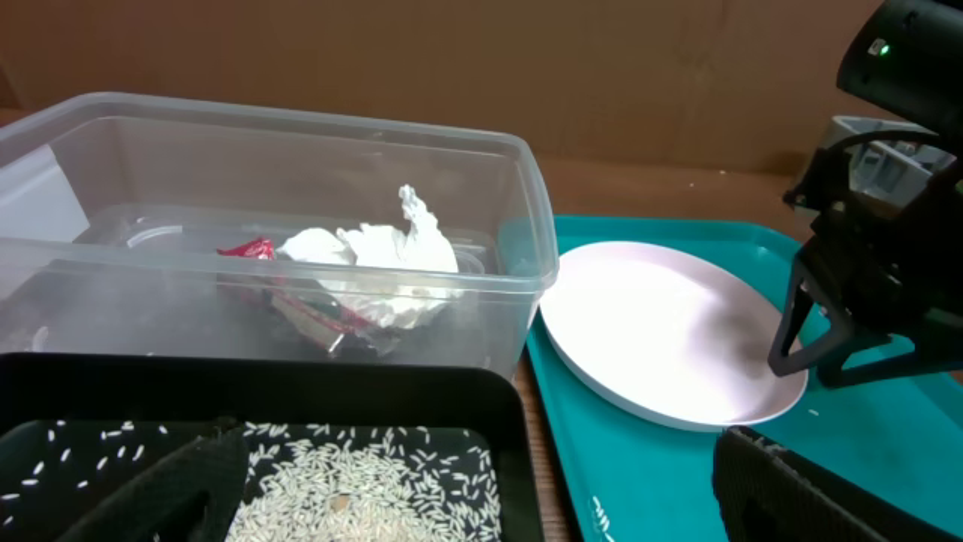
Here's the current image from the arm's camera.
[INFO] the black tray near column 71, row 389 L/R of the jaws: Left
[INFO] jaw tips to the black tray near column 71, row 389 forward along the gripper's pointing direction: 11.9 centimeters
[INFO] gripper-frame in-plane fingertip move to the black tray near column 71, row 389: Left: 20.4 centimeters, down: 8.6 centimeters
